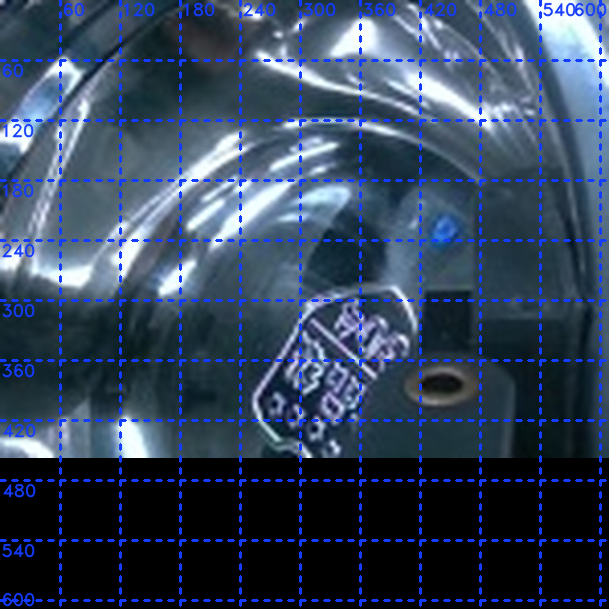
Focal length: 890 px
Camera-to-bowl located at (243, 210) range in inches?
Roughly 6.1 inches

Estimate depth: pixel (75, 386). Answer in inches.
Roughly 6.2 inches

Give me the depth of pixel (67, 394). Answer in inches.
Roughly 6.2 inches

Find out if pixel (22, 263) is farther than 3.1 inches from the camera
Yes

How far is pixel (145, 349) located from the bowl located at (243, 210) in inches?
Roughly 1.1 inches

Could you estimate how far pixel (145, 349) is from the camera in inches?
Roughly 6.2 inches

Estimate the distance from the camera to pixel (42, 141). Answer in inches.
Roughly 6.2 inches

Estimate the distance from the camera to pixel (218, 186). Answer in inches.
Roughly 6.2 inches

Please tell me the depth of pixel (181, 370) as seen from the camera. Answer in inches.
Roughly 6.1 inches

